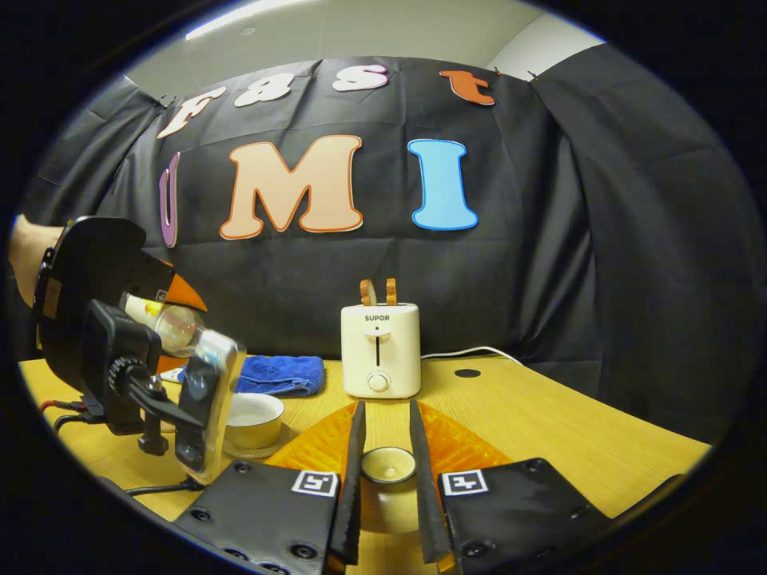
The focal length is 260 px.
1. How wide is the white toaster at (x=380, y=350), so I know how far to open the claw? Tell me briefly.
Maybe 127mm.
